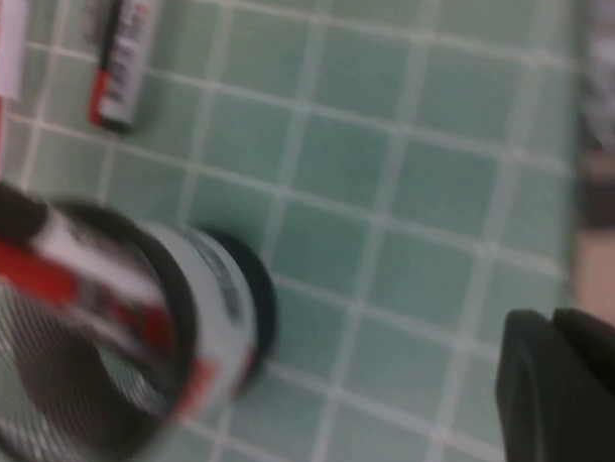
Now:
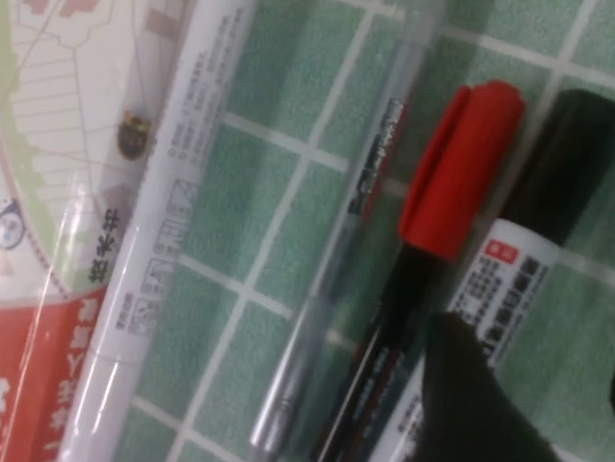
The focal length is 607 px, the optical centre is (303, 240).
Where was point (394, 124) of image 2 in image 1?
out of view
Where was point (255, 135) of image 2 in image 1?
out of view
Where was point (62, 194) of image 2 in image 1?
out of view
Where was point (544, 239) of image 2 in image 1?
out of view
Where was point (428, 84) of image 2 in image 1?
out of view
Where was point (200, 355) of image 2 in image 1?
[53, 12]
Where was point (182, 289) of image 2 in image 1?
out of view
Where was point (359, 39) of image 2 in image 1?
out of view
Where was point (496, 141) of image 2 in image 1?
out of view
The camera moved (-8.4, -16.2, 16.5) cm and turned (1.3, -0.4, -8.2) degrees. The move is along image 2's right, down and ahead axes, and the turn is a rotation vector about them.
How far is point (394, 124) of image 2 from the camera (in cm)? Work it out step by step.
Match in image 1: out of view, so can't triangulate
Depth ≈ 14.8 cm
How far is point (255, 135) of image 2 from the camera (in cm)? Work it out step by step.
Match in image 1: out of view, so can't triangulate
Depth ≈ 16.3 cm
